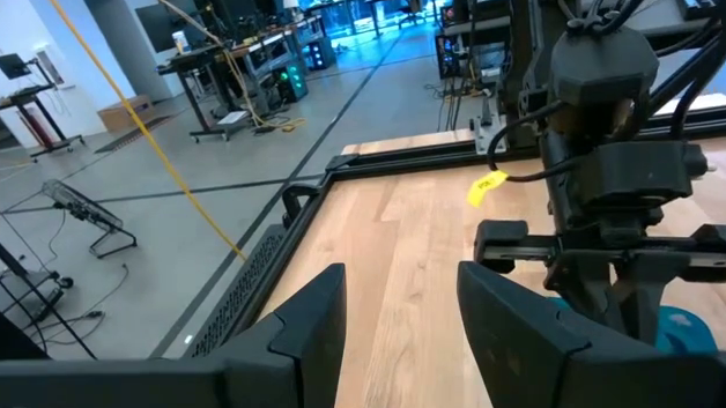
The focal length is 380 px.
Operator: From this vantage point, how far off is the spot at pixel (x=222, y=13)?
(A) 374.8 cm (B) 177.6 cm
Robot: (A)
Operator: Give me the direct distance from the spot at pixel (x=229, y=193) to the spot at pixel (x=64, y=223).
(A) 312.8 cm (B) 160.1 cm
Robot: (B)
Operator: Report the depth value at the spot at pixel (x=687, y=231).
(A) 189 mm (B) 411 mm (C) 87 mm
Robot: (B)
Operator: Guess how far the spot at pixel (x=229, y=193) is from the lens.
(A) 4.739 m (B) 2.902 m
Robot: (B)
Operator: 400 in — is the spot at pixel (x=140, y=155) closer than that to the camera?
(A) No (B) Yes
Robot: (B)
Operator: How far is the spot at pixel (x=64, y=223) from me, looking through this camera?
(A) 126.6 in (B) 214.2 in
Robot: (A)
